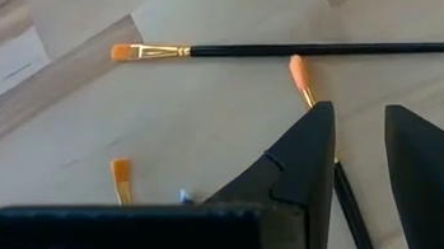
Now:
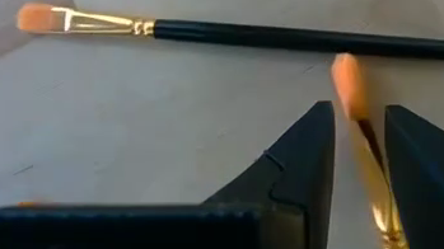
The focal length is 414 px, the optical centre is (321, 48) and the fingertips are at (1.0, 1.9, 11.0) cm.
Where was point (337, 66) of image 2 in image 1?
[292, 63]
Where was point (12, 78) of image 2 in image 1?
[108, 87]
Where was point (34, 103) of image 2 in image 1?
[122, 101]
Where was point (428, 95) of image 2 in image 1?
[342, 76]
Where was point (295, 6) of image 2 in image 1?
[268, 32]
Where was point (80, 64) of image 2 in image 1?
[148, 76]
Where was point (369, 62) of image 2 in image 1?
[309, 59]
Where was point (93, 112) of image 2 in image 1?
[157, 103]
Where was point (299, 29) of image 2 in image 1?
[272, 45]
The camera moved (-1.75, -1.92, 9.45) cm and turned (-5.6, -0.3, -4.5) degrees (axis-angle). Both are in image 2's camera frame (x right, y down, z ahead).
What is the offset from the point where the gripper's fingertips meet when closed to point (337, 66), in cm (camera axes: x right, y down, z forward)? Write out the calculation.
Match in image 1: (292, 63)
Lens distortion: small
Corrected for the turn = (292, 63) rotated by (5.6, 0.3, 4.5) degrees = (295, 20)
Disparity in y = 20 - 66 = -46 px
Pixels from centre = 20 - 48 = -28 px
Depth = (focal length × move down - pixels from centre × move ahead) / disparity = (414 × (-1.92) - (-28) × 9.45) / (-46) = (-794.88 - (-264.6)) / (-46) = -530.28 / (-46) = 11.5 cm
Right of the camera = (x - centre x) × depth / focal length = (337 - 321) × 11.5 / 414 = 0.4 cm
Down from the camera = (y - centre y) × depth / focal length = (66 - 48) × 11.5 / 414 = 0.5 cm
Offset = (right, down, depth) - fingertips = (0.4, 0.5, 11.5) - (1.0, 1.9, 11.0) = (-0.6, -1.4, 0.5) cm
Between the fingers? maybe
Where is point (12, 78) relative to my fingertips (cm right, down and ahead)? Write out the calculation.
Match in image 1: (108, 87)
Lens distortion: small
Corrected for the turn = (108, 87) rotated by (5.6, 0.3, 4.5) degrees = (110, 30)
Disparity in x = 110 - 12 = 98 px
Pixels from centre = 110 - 321 = -211 px
Depth = (focal length × move right - pixels from centre × move ahead) / disparity = (414 × (-1.75) - (-211) × 9.45) / 98 = (-724.5 - (-1993.95)) / 98 = 1269.45 / 98 = 13.0 cm
Right of the camera ≈ -9.9 cm
Down from the camera ≈ 1.0 cm
Offset = (right, down, depth) - fingertips = (-9.9, 1.0, 13.0) - (1.0, 1.9, 11.0) = (-10.9, -0.9, 2.0) cm
Between the fingers? no
